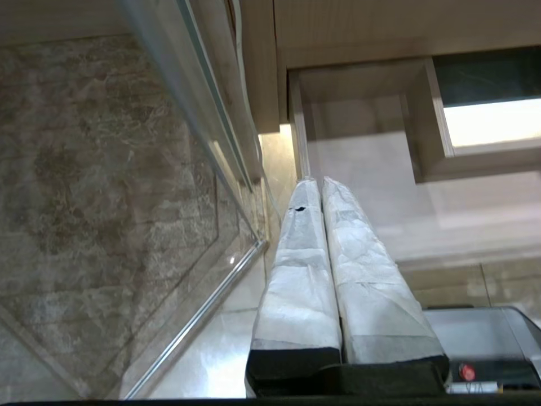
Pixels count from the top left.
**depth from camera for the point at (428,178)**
29.3 inches

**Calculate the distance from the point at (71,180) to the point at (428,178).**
36.4 inches

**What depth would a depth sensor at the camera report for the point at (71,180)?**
40.7 inches

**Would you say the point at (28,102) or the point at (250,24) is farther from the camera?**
the point at (28,102)

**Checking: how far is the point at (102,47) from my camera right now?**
45.2 inches

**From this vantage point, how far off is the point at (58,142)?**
42.1 inches

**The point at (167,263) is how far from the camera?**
37.5 inches

